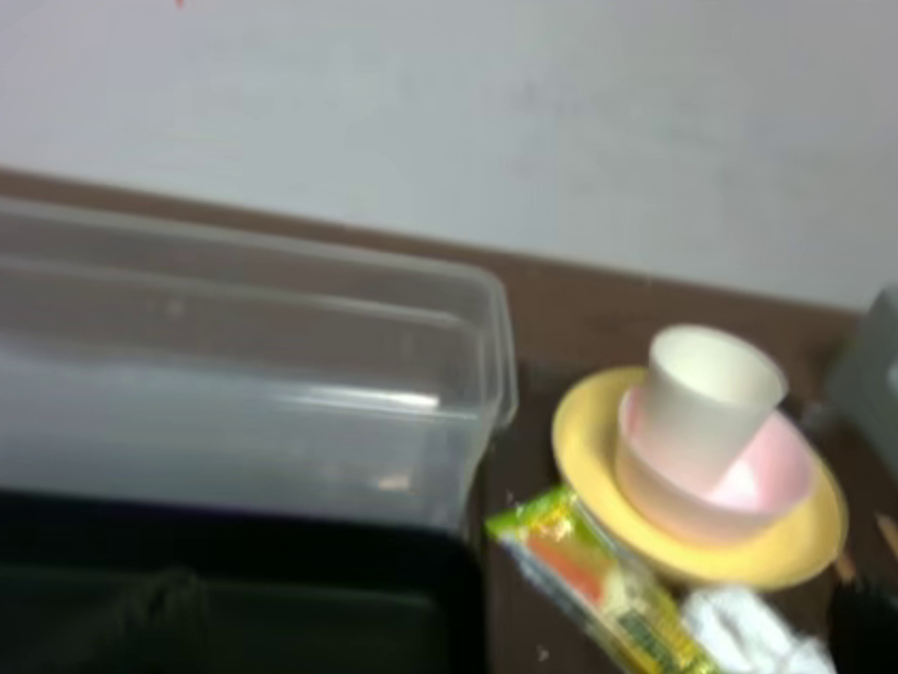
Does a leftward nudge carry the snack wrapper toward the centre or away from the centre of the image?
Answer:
toward the centre
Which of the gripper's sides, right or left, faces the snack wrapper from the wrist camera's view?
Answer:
right
